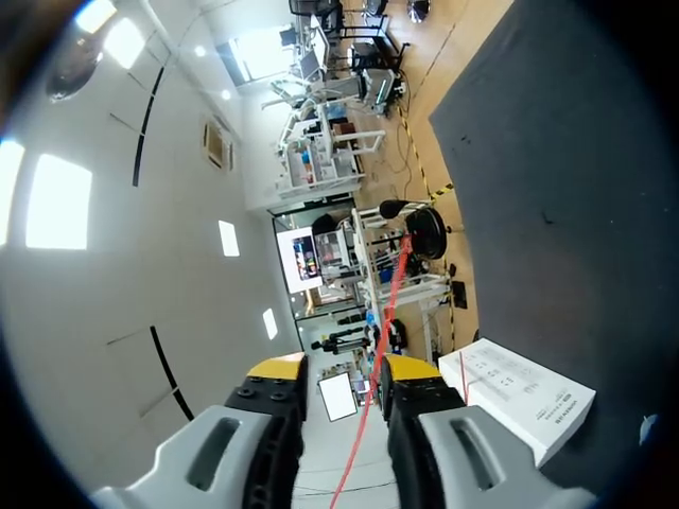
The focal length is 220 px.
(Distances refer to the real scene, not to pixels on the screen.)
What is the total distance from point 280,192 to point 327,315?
3.269 m

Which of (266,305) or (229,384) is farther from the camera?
(266,305)

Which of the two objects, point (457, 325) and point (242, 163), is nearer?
point (457, 325)

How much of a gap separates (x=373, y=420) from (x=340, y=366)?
2104 millimetres

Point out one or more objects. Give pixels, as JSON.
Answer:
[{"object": "white block", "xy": [520, 401]}]

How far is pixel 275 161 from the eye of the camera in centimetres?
434.5

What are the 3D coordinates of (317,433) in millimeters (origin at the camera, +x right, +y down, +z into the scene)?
(-432, 2730, 2725)

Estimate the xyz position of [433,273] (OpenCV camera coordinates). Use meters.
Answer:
(0.927, 0.140, 2.227)

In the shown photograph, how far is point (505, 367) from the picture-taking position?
0.248 meters

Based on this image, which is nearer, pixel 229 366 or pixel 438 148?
pixel 438 148

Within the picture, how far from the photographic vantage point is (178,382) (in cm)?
146.8

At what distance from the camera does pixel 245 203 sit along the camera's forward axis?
4386 mm

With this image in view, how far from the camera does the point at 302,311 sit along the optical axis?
232.59 inches

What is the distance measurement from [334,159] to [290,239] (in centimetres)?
289.1

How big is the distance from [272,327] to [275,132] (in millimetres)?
4376

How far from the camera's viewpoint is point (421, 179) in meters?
2.001

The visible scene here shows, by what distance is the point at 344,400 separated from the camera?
2239mm

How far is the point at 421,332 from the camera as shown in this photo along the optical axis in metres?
2.925
